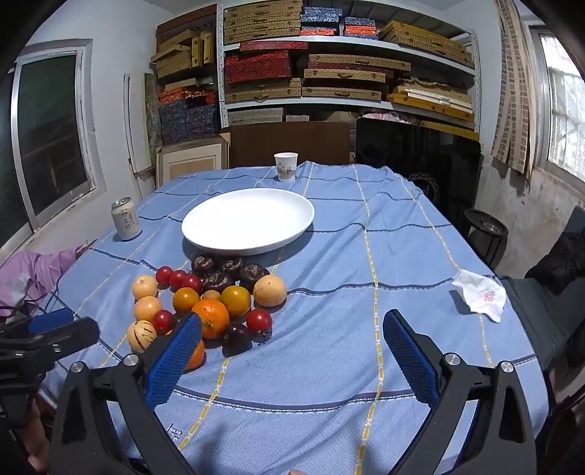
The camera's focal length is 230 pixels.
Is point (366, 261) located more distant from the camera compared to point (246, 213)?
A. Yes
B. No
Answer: B
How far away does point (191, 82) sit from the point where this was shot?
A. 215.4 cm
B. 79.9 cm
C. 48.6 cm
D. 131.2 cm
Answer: D
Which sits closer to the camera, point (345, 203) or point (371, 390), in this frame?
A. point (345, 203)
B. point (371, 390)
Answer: B
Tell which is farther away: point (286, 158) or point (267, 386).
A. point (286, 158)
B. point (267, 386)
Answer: A
